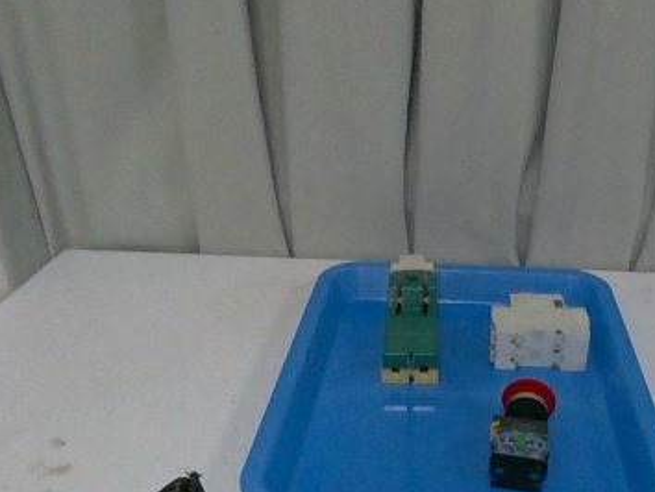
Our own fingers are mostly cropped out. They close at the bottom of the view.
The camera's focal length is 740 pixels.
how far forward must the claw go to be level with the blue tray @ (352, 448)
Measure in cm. 31.8
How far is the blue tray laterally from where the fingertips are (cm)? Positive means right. -6.0
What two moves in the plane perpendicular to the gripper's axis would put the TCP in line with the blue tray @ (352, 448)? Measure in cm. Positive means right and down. (-6.0, 25.3)
